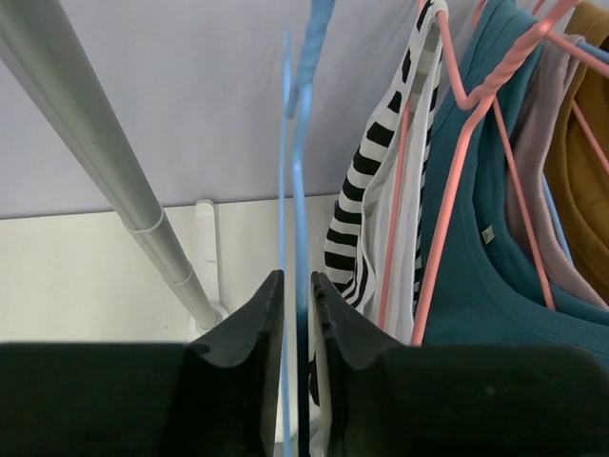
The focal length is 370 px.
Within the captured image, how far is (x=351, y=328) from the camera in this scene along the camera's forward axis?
0.088m

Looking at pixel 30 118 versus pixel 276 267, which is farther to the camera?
pixel 276 267

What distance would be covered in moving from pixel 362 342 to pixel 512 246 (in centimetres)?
24.4

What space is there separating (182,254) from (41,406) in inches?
9.16

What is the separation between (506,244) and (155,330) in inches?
17.49

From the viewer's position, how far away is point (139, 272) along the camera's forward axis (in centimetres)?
53.9

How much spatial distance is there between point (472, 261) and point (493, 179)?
7.1 cm

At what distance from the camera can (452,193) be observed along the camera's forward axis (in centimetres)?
14.3

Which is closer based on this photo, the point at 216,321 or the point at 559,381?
the point at 559,381

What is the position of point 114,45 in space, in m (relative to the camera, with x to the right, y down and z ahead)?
(-0.164, -0.160, 0.314)

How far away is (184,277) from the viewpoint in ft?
0.919

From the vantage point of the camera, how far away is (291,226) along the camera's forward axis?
0.588 m

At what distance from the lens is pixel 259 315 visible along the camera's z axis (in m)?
0.097

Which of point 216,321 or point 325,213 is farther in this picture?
point 325,213

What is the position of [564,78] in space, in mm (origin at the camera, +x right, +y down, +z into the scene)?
(182, -108, 258)

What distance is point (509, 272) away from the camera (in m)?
0.282

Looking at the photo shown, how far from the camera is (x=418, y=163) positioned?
22.4cm
